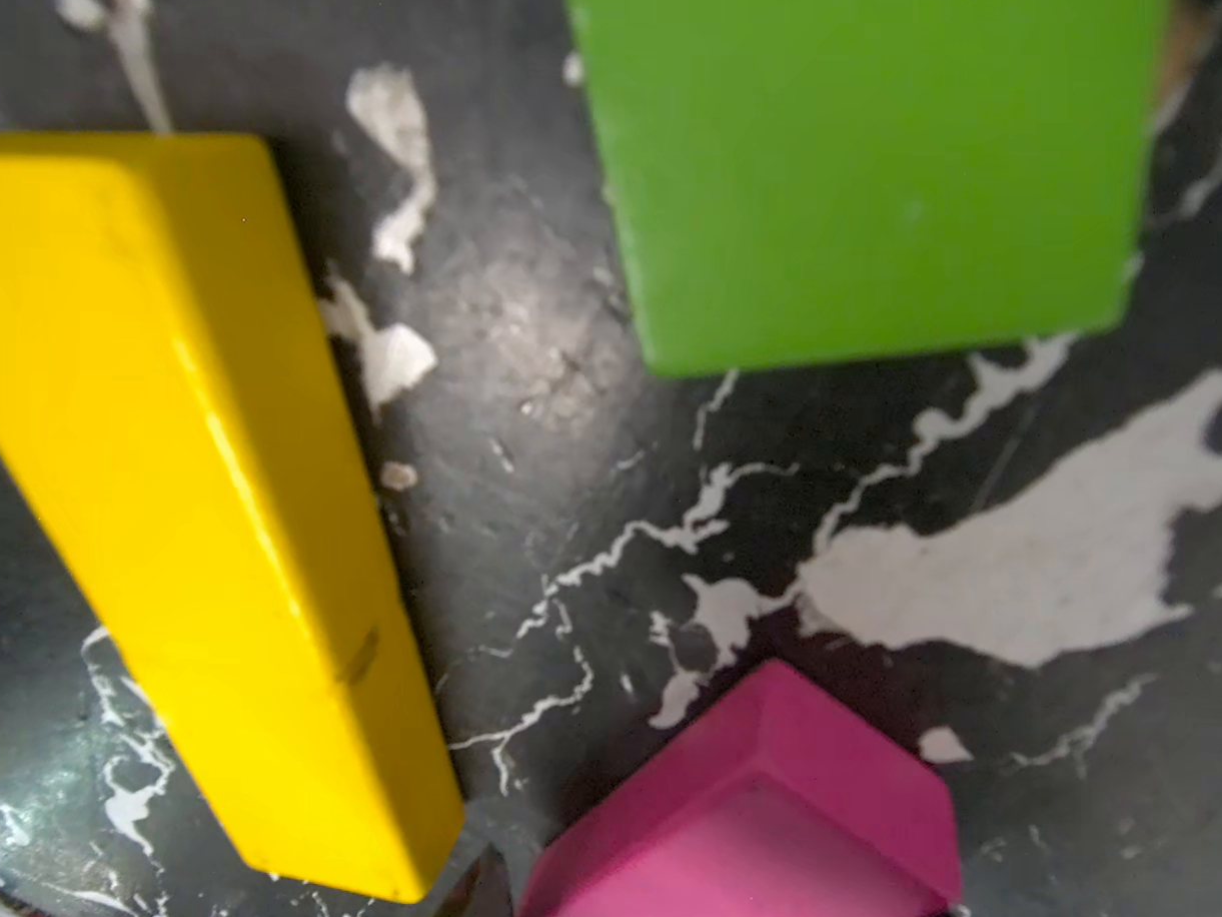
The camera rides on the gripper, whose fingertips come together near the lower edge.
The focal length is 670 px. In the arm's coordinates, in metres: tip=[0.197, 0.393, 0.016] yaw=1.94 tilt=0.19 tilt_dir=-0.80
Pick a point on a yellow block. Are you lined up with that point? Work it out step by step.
Yellow block: pixel (96, 272)
Where the gripper would land: (696, 887)
Gap right in the picture ~ -0.045 m
Gap up in the picture ~ 0.080 m
Picture right, in the arm's axes = (cos(yaw), sin(yaw)) = (cos(1.94), sin(1.94)) = (-0.361, 0.933)
Picture up, in the arm's axes = (-sin(yaw), cos(yaw)) = (-0.933, -0.361)
Move = gap right * picture right + gap up * picture up = -0.045 * (-0.361, 0.933) + 0.080 * (-0.933, -0.361) = (-0.058, -0.071) m
New position = tip + move = (0.197, 0.393) + (-0.058, -0.071) = (0.139, 0.322) m
Distance to move = sqrt((-0.058)**2 + (-0.071)**2) = 0.092 m
Lined up (within 0.02 m)? 0.092 >= 0.02, so no
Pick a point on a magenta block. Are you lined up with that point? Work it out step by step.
Magenta block: pixel (770, 848)
Where the gripper would land: (696, 887)
Gap right in the picture ~ 0.010 m
Gap up in the picture ~ 0.026 m
Picture right, in the arm's axes = (cos(yaw), sin(yaw)) = (cos(1.94), sin(1.94)) = (-0.361, 0.933)
Picture up, in the arm's axes = (-sin(yaw), cos(yaw)) = (-0.933, -0.361)
Move = gap right * picture right + gap up * picture up = 0.010 * (-0.361, 0.933) + 0.026 * (-0.933, -0.361) = (-0.028, 0.000) m
New position = tip + move = (0.197, 0.393) + (-0.028, 0.000) = (0.169, 0.393) m
Distance to move = sqrt((-0.028)**2 + 0.000**2) = 0.028 m
Lined up (within 0.02 m)? 0.028 >= 0.02, so no
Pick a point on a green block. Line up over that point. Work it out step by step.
Green block: pixel (871, 72)
Where the gripper would land: (696, 887)
Gap right in the picture ~ 0.011 m
Gap up in the picture ~ 0.092 m
Picture right, in the arm's axes = (cos(yaw), sin(yaw)) = (cos(1.94), sin(1.94)) = (-0.361, 0.933)
Picture up, in the arm's axes = (-sin(yaw), cos(yaw)) = (-0.933, -0.361)
Move = gap right * picture right + gap up * picture up = 0.011 * (-0.361, 0.933) + 0.092 * (-0.933, -0.361) = (-0.090, -0.023) m
New position = tip + move = (0.197, 0.393) + (-0.090, -0.023) = (0.107, 0.370) m
Distance to move = sqrt((-0.090)**2 + (-0.023)**2) = 0.093 m
Lined up already (within 0.02 m)? 0.093 >= 0.02, so no
